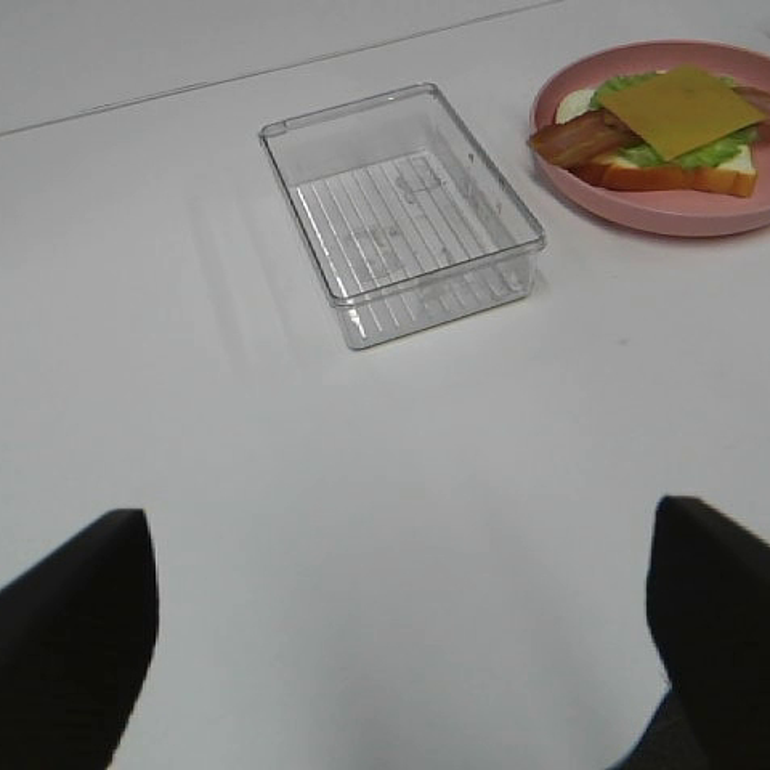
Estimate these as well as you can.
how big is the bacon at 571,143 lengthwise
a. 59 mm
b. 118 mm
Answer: a
